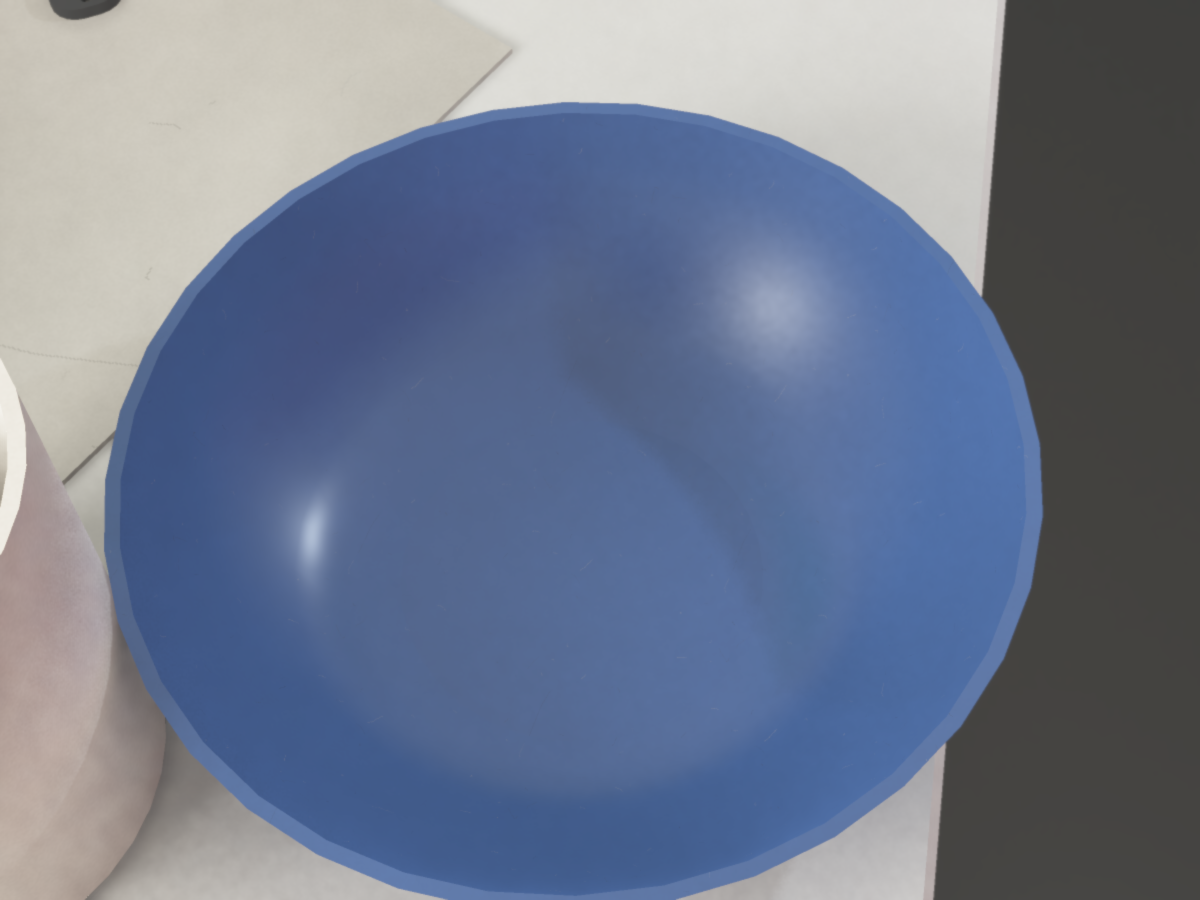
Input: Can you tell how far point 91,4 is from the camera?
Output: 21.3in
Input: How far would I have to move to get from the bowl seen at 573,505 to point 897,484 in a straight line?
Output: 2.7in
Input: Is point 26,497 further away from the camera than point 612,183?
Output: no
